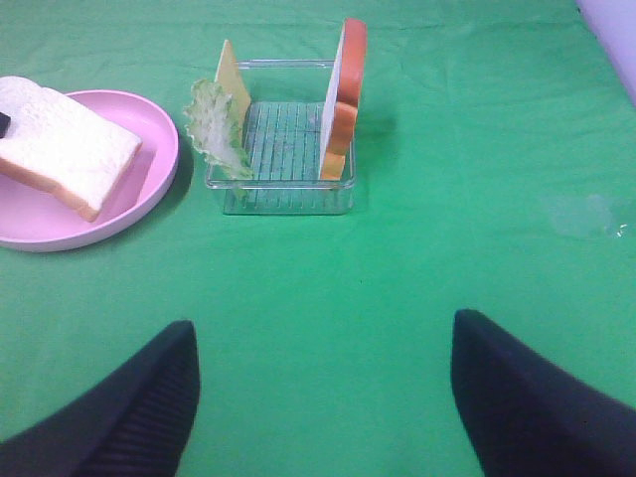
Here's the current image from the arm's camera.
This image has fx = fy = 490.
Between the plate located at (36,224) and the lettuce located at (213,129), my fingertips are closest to the lettuce.
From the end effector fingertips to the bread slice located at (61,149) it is forty-five centimetres.
